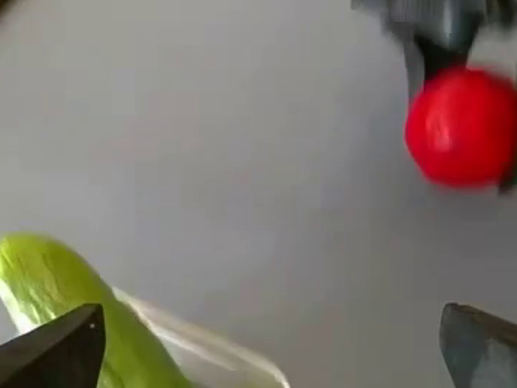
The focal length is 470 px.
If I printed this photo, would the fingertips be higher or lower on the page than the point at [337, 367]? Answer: Higher.
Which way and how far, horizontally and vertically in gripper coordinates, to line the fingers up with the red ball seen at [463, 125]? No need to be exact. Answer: Right by 11 centimeters, then up by 3 centimeters.
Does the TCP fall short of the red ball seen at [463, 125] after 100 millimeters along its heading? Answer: Yes.
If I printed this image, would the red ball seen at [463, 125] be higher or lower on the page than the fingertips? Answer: Higher.
